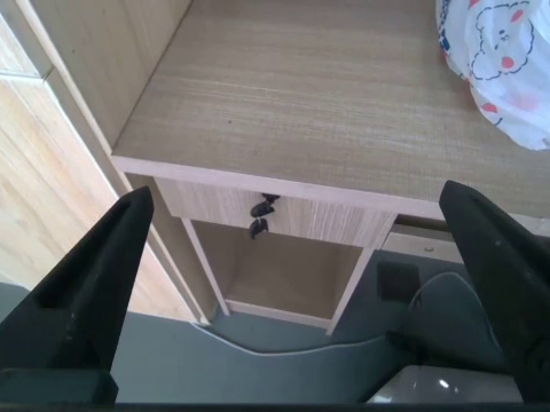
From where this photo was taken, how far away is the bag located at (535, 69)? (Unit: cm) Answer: 32.6
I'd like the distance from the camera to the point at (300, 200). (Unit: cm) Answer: 41.8
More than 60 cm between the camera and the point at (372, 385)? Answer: yes
